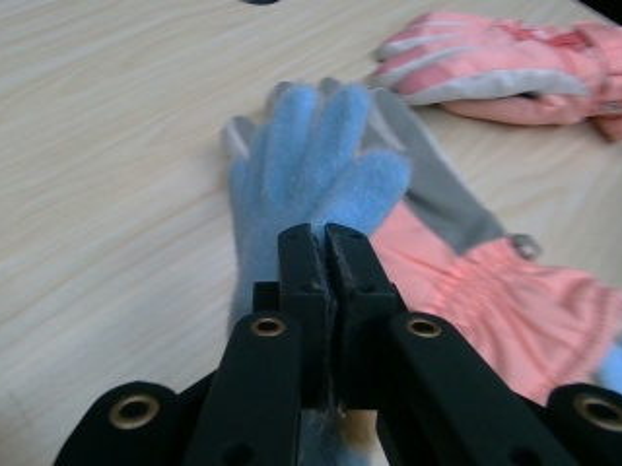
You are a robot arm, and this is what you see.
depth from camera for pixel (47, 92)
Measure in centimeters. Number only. 25.7
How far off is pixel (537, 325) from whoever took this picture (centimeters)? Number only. 17.7
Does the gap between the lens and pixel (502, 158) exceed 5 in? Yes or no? yes
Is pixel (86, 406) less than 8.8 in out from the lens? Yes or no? yes
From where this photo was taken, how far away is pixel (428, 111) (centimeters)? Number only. 30.5
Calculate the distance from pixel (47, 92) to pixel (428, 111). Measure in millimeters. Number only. 256
